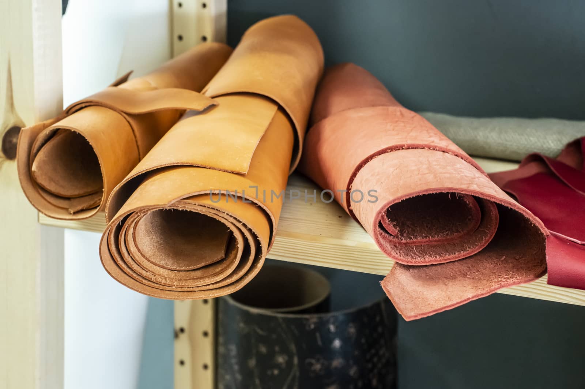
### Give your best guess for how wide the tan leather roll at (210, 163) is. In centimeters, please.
13.1

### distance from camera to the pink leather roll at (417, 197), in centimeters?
79.5

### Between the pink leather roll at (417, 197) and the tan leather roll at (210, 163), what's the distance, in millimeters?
225

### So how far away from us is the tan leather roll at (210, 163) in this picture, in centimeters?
70.1

